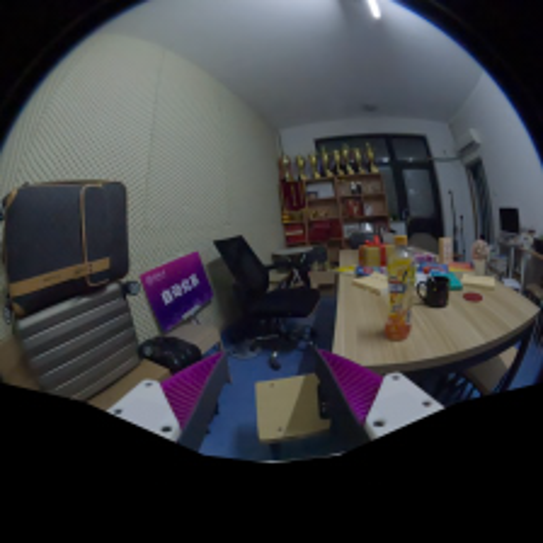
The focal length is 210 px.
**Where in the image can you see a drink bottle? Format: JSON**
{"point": [398, 323]}

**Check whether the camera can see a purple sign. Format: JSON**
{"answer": true}

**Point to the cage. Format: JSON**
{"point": null}

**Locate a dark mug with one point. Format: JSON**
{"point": [435, 289]}

